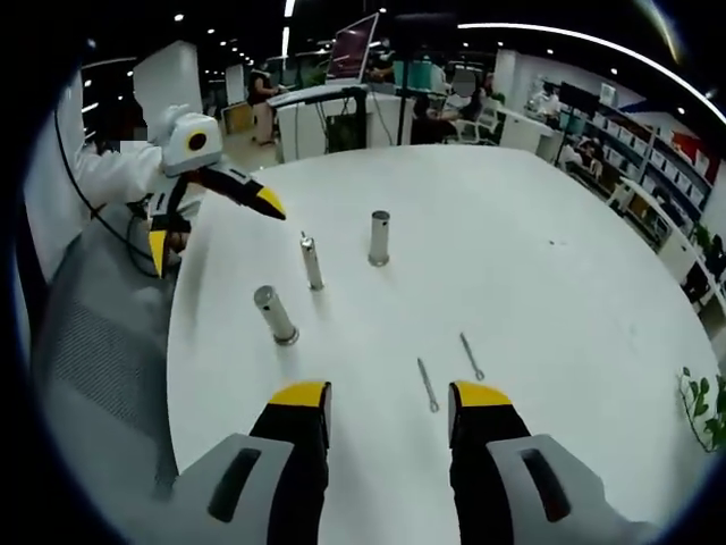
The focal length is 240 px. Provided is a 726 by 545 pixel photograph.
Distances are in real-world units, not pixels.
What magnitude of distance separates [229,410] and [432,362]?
19.0cm

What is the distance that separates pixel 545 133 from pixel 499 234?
3494 millimetres

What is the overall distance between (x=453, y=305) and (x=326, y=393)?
0.616ft

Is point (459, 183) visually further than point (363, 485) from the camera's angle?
Yes

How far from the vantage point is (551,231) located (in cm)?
36.9

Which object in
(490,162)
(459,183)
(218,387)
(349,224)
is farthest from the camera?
(490,162)

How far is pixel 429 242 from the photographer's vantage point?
32.1 cm

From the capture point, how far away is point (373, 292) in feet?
0.856

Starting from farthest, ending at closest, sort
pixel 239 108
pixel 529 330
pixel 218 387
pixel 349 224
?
1. pixel 239 108
2. pixel 349 224
3. pixel 529 330
4. pixel 218 387

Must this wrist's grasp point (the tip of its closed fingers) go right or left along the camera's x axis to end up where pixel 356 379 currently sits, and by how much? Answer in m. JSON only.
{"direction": "left", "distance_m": 0.021}

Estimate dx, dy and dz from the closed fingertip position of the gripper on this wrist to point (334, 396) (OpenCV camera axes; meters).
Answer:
(-0.040, 0.035, 0.059)

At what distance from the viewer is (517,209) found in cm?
40.8

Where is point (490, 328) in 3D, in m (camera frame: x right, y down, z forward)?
(0.118, 0.051, 0.231)

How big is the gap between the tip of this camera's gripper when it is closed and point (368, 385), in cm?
7.3

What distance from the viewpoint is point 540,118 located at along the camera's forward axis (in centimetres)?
280.1

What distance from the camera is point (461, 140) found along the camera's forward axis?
197.7 centimetres

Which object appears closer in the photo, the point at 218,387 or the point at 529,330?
the point at 218,387

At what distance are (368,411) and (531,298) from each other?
0.759ft

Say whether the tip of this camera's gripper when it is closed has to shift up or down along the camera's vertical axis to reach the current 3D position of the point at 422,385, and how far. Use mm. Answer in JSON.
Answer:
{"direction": "down", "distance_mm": 29}

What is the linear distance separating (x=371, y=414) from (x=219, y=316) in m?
0.193

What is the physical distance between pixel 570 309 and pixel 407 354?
23.3 centimetres

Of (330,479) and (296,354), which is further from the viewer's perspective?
(296,354)

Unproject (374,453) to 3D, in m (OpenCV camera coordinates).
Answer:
(-0.002, 0.133, 0.153)

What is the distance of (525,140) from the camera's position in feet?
7.920

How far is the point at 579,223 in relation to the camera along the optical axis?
41.0 centimetres

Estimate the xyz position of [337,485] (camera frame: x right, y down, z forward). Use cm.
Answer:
(-3.0, 15.4, 13.3)

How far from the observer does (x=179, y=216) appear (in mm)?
683
